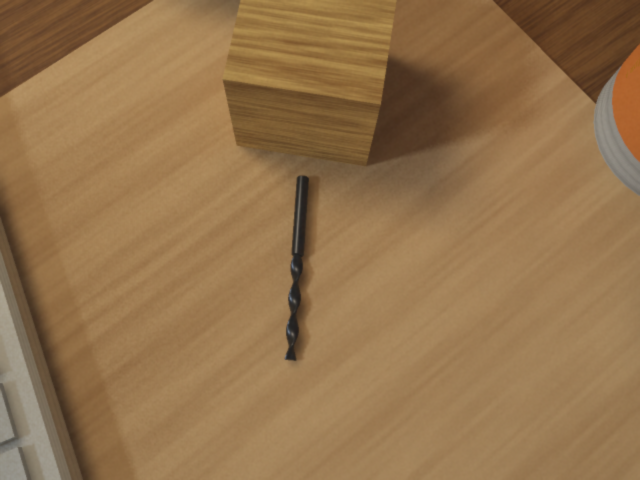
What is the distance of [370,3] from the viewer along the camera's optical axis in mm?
200

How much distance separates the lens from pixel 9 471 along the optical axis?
18.7 centimetres

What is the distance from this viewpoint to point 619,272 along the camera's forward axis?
0.23 metres

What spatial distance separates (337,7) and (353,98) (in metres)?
0.03

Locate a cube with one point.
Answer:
[308, 76]

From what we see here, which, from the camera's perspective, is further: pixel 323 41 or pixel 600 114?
pixel 600 114

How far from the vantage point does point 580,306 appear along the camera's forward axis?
0.22m

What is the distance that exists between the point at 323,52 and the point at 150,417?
120 mm

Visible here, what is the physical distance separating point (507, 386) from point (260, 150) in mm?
112

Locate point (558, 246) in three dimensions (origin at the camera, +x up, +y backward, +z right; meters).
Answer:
(-0.002, -0.228, 0.079)

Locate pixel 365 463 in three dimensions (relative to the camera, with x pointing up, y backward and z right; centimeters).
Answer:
(-6.7, -20.6, 1.4)

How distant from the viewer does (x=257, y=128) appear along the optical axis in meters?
0.22

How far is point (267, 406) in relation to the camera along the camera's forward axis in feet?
0.69

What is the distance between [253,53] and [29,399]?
0.12 m

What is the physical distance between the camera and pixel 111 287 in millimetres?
219

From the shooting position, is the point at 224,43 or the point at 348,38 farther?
the point at 224,43

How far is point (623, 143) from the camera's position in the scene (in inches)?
8.78
